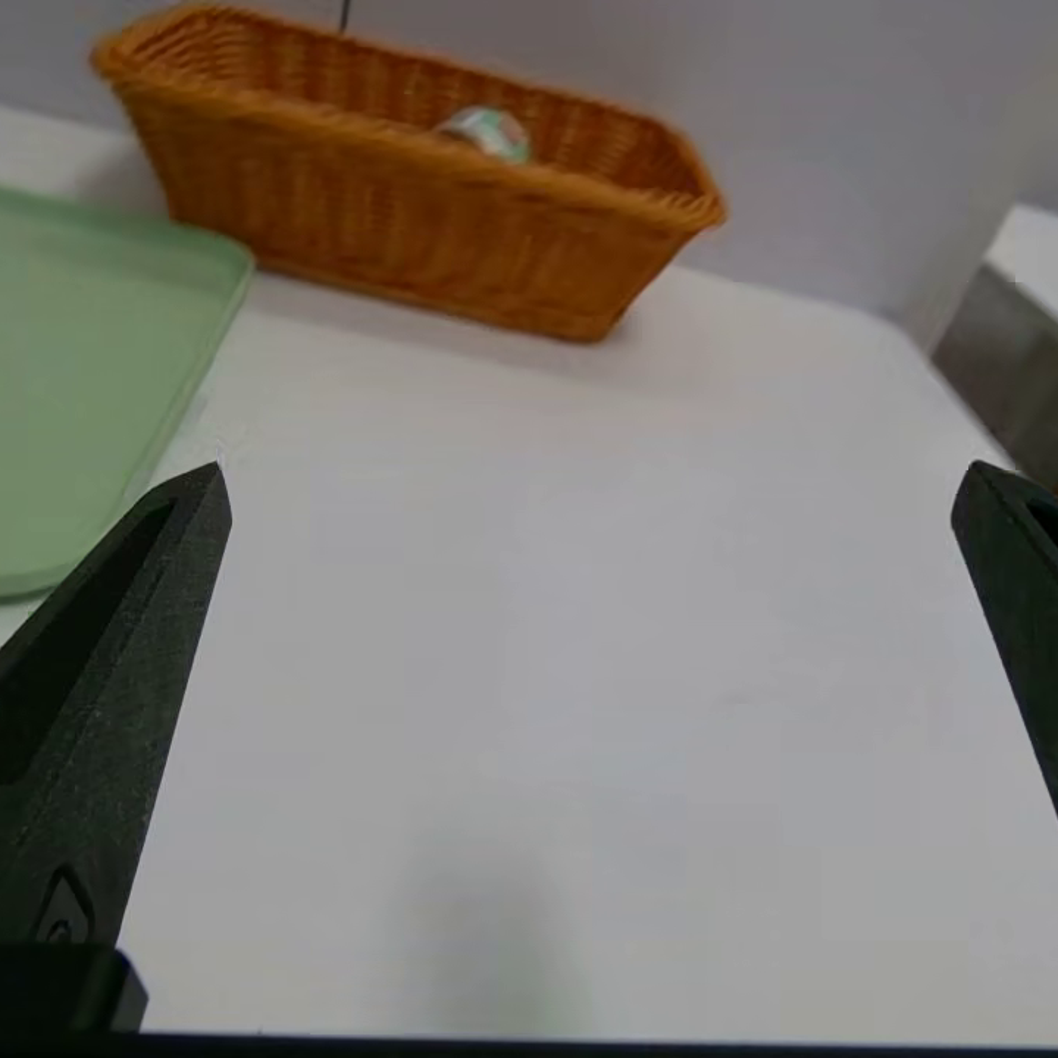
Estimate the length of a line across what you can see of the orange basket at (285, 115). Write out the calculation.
Real size ≈ 25.1 cm
Opposite edges: (124, 106), (682, 245)
Apparent size = sqrt((682 - 124)^2 + (245 - 106)^2) = 575 px
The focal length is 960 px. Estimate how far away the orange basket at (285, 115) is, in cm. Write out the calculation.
Distance = focal length * real size / apparent size = 960 * 25.1 / 575 = 41.9 cm
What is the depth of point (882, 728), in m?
0.31
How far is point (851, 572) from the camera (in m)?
0.38
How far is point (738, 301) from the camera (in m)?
0.61
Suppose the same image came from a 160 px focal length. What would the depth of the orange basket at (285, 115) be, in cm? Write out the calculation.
Distance = focal length * real size / apparent size = 160 * 25.1 / 575 = 7.0 cm
